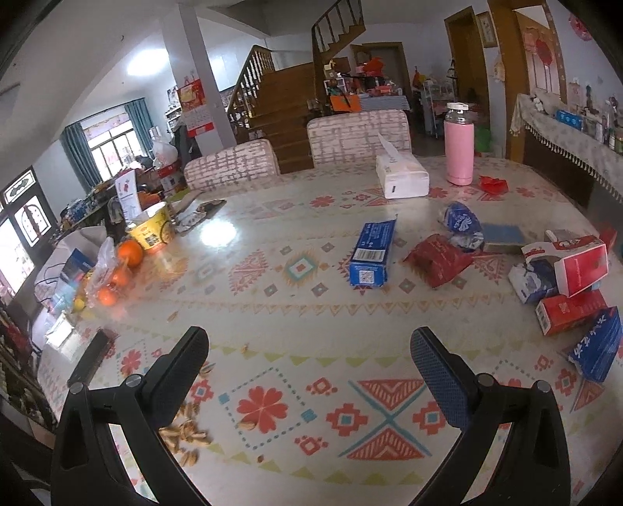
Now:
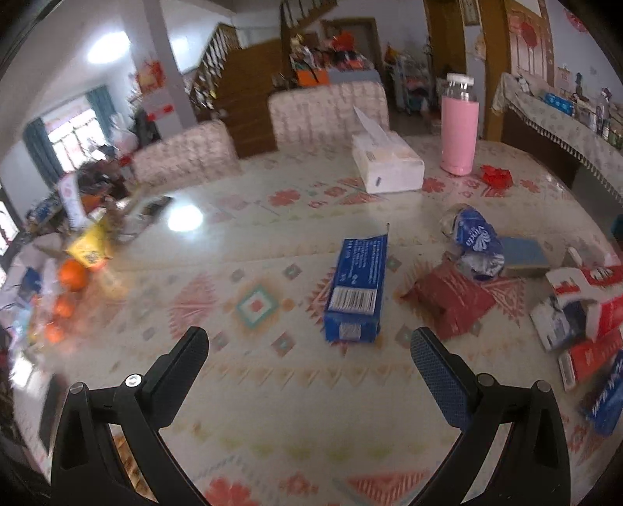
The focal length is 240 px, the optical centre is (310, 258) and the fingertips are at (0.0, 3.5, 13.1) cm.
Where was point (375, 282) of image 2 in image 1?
[384, 246]
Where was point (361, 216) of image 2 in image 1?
[381, 213]
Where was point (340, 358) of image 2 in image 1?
[360, 297]
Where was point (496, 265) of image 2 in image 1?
[476, 240]
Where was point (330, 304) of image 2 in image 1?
[353, 257]
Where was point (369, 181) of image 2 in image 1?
[387, 189]
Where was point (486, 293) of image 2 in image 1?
[469, 258]
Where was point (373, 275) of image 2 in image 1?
[383, 242]
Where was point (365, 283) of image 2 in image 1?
[377, 246]
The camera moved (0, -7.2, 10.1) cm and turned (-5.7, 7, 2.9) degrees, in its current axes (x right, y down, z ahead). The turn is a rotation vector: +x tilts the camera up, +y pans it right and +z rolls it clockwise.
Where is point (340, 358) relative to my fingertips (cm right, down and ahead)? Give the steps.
Same point in image 1: (360, 297)
Lens distortion: too large to triangulate
Depth by eye ≈ 19.6 cm
Right of the camera ≈ 2.7 cm
Down from the camera ≈ 8.8 cm
Offset = (right, down, depth) - fingertips = (2.7, 8.8, 19.6) - (0.0, 3.5, 13.1) = (2.7, 5.3, 6.5) cm
Would the fingertips close on that exact spot? no
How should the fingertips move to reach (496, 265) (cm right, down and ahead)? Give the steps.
Same point in image 1: (476, 240)
Lens distortion: too large to triangulate
Depth by eye ≈ 19.5 cm
Right of the camera ≈ 19.6 cm
Down from the camera ≈ 0.7 cm
Offset = (right, down, depth) - fingertips = (19.6, 0.7, 19.5) - (0.0, 3.5, 13.1) = (19.6, -2.8, 6.4) cm
Would the fingertips close on that exact spot? no
